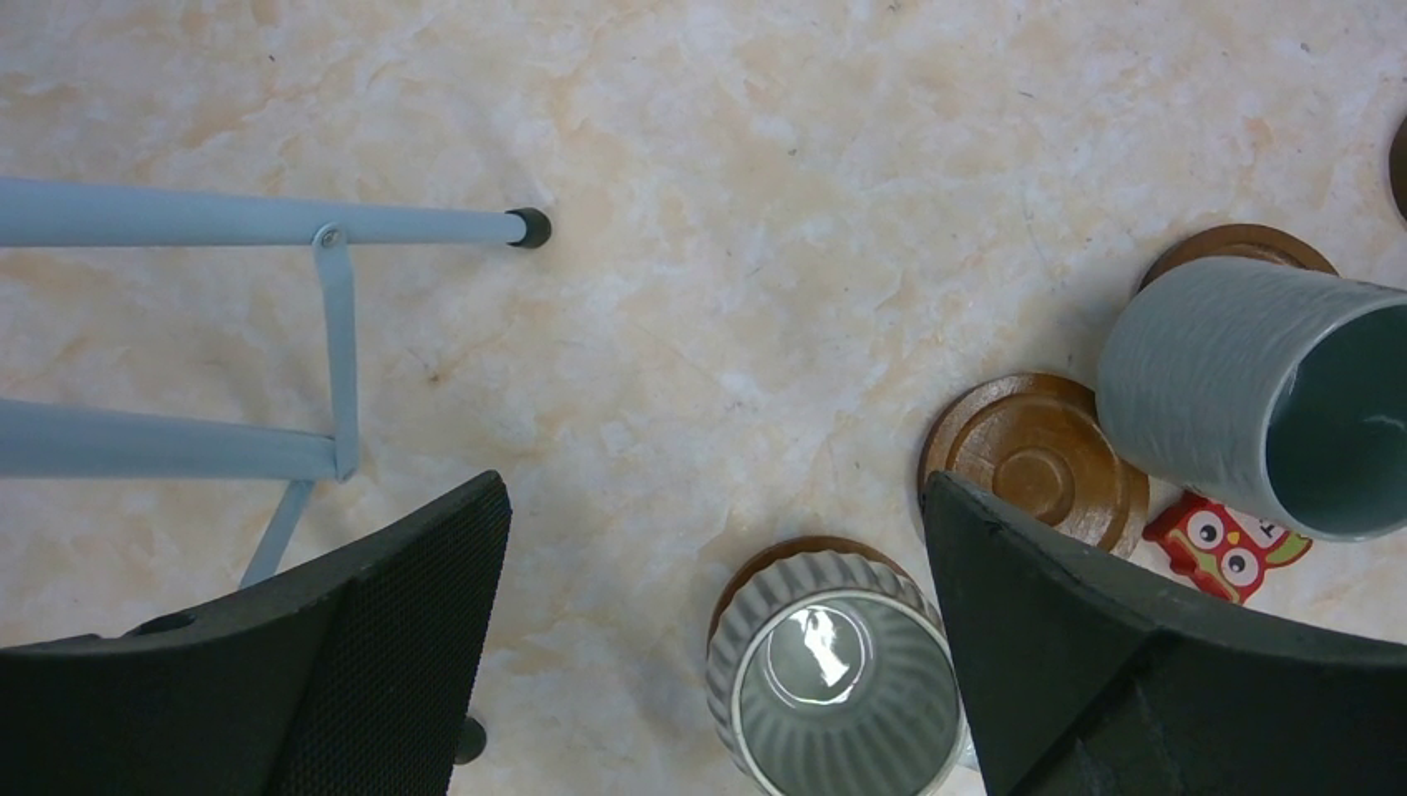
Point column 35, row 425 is 18.0 cm above the table.
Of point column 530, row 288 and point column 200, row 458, point column 530, row 288 is lower.
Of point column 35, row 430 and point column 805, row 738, point column 35, row 430 is higher.
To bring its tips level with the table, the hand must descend 20.3 cm.
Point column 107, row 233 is 20.1 cm above the table.
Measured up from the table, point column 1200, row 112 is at 0.0 cm.
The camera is 35.3 cm above the table.
